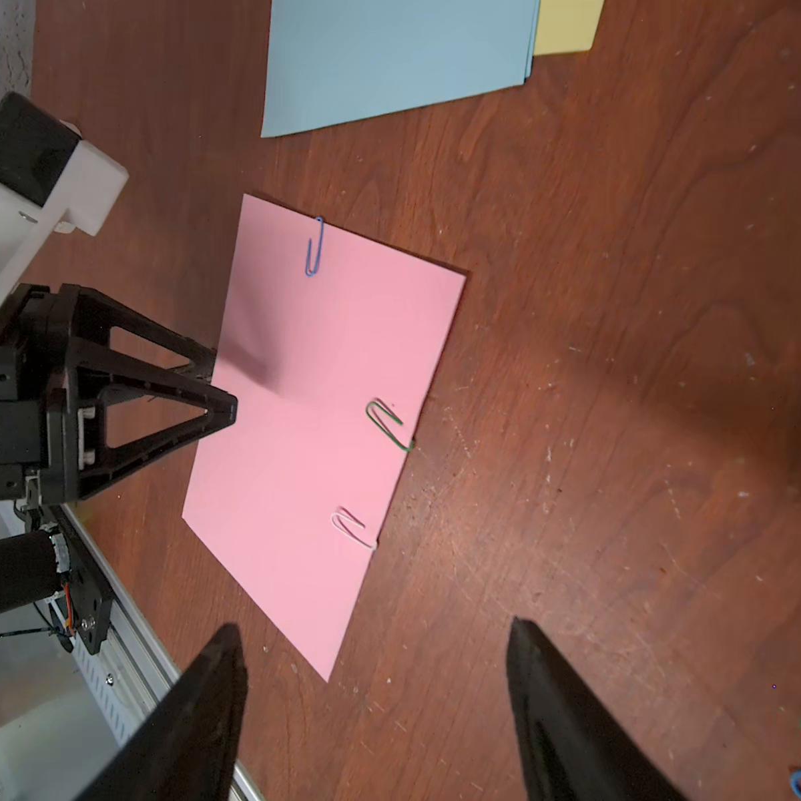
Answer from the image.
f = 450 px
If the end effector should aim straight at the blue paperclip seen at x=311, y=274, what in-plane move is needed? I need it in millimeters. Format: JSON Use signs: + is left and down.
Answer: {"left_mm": 37, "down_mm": -36}
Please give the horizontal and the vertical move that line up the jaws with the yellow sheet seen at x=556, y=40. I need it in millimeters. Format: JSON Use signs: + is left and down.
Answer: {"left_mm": -58, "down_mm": -120}
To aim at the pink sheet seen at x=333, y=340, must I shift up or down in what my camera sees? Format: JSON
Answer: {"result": "up"}
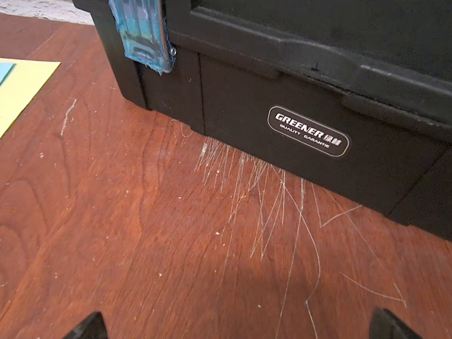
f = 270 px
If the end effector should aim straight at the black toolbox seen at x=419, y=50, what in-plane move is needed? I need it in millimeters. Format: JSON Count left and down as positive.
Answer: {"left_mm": -86, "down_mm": -80}
